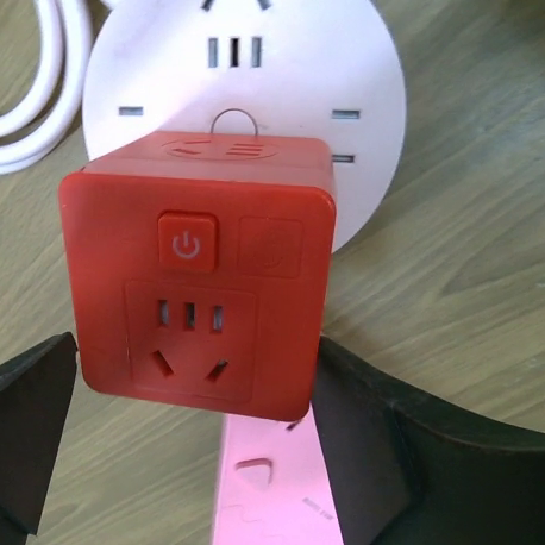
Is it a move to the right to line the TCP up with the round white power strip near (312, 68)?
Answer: yes
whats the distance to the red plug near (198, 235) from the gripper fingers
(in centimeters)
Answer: 5.9 centimeters
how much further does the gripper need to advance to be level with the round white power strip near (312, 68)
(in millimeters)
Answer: 62 millimeters
